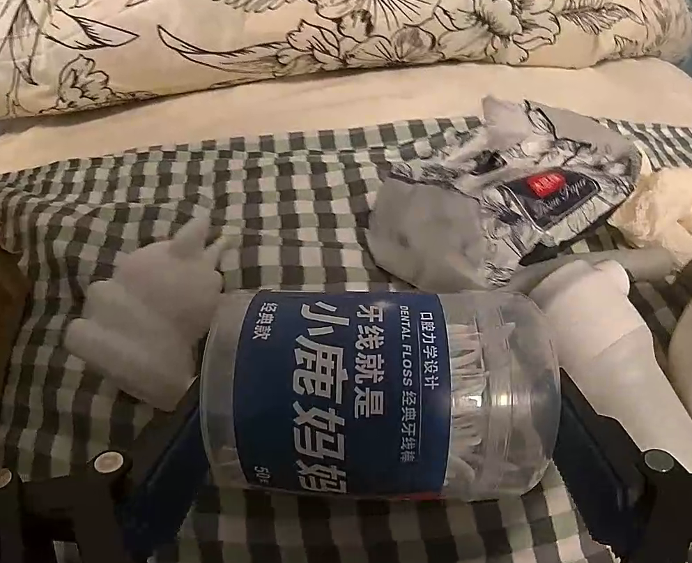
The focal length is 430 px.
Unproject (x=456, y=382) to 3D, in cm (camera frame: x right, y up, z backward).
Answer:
(2.5, -2.3, -9.3)

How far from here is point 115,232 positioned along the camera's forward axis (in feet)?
0.658

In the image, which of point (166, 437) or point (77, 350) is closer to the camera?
point (166, 437)

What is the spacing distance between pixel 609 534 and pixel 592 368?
78mm

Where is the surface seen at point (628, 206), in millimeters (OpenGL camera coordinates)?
(128, 33, -163)

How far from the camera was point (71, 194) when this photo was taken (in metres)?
0.230

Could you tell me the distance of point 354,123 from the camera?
0.272m

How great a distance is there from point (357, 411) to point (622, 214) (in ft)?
0.505

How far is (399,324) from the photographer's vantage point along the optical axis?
102 millimetres

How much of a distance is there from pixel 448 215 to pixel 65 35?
31.0 centimetres

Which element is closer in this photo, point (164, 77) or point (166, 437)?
point (166, 437)

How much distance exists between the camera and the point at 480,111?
28.7 centimetres

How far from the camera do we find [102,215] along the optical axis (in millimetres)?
207

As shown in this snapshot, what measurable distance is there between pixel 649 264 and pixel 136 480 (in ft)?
0.711

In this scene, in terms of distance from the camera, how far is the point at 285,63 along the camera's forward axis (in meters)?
0.295

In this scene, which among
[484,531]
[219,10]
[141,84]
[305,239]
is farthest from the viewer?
[141,84]

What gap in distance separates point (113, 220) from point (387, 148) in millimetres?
163

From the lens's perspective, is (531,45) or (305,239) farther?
(531,45)

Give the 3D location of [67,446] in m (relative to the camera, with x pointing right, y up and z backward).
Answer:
(-0.112, -0.067, -0.136)

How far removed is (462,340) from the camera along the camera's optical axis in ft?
0.323

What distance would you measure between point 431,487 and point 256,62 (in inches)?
11.90

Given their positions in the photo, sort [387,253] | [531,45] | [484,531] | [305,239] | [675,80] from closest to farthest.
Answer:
[484,531] < [387,253] < [305,239] < [531,45] < [675,80]

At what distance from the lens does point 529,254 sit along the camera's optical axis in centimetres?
13.6
